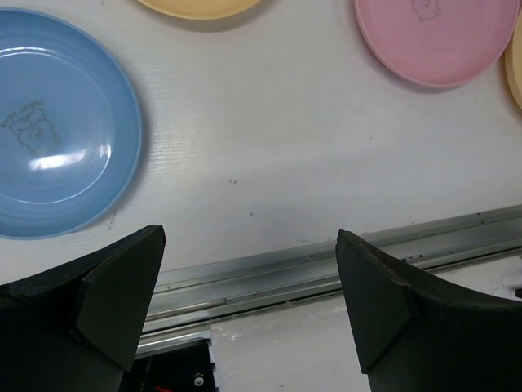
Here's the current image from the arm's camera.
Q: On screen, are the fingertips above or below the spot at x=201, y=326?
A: Above.
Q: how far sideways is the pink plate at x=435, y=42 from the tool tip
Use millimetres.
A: Right by 207mm.
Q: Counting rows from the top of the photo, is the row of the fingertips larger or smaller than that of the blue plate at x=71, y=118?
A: Larger.
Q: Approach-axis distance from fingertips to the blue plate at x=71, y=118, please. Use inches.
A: 6.5in.
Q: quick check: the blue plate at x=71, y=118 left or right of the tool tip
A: Left.
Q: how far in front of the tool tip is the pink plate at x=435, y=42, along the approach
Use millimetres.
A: 294mm.
